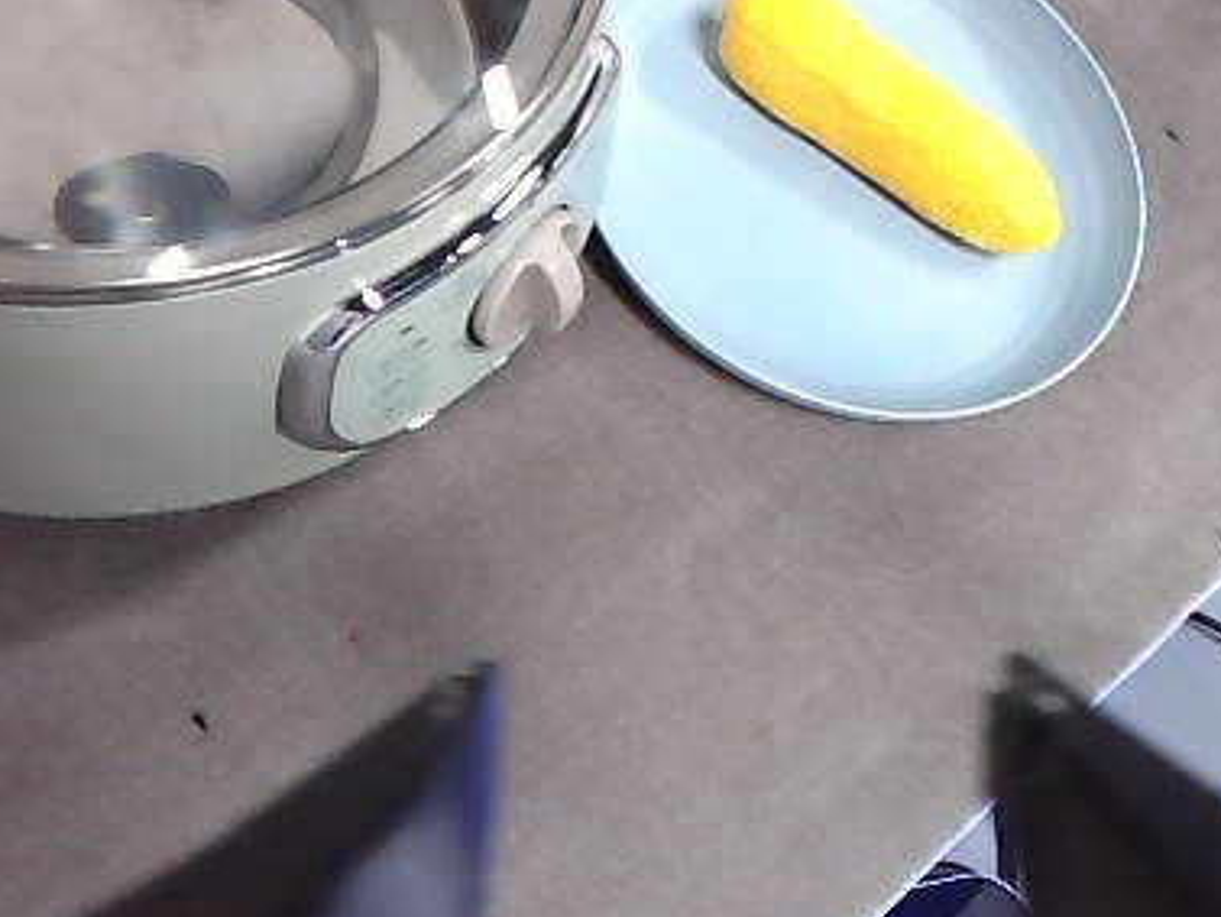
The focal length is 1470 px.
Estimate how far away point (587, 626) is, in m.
0.42
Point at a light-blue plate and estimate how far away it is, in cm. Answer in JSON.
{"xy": [1021, 312], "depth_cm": 49.5}
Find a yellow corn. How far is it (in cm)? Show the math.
Position in the image: (885, 108)
Endpoints: (851, 166), (928, 70)
Span in pixels = sqrt((928 - 851)^2 + (166 - 70)^2) = 123 px
Actual span ≈ 4.0 cm
Distance = focal length * actual span / span in pixels = 1470 * 4.0 / 123 = 47.8 cm
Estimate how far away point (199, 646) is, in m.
0.39
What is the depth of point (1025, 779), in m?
0.15
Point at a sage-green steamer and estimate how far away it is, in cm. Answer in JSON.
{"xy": [79, 393], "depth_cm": 31.5}
